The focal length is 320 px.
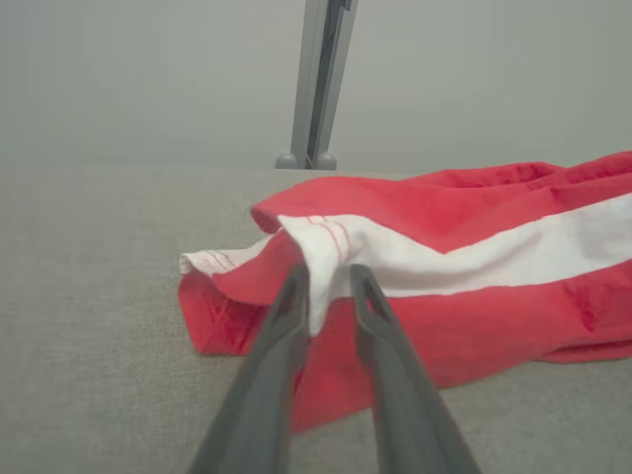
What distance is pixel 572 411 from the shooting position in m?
0.16

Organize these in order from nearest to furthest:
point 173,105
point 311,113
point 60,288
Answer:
point 60,288 < point 173,105 < point 311,113

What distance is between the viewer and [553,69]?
55.4 cm

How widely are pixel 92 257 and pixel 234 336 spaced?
4.34 inches

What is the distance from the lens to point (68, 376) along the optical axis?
140 mm

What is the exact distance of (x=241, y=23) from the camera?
43.4 cm

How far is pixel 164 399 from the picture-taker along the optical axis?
13.8cm

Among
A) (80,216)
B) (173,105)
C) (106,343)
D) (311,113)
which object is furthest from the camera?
(311,113)

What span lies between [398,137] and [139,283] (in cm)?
52.8

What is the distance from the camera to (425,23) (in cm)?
47.8

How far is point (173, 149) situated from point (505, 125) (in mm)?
608

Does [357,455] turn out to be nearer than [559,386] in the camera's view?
Yes

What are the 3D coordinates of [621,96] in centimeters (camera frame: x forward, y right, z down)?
(60.8, 61.9, -28.8)

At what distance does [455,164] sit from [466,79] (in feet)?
0.55

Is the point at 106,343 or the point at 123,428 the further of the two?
the point at 106,343

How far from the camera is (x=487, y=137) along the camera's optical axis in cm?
63.0

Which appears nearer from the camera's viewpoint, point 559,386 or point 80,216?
point 559,386

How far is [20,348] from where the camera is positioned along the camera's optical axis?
0.15 metres

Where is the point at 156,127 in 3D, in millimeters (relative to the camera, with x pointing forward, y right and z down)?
(502, -238, -164)

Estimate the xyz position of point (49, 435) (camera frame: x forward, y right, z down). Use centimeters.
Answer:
(12.2, -10.3, 7.7)

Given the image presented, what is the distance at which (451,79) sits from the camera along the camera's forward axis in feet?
1.77

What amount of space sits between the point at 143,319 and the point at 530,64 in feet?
2.25

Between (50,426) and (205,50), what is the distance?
0.46 meters
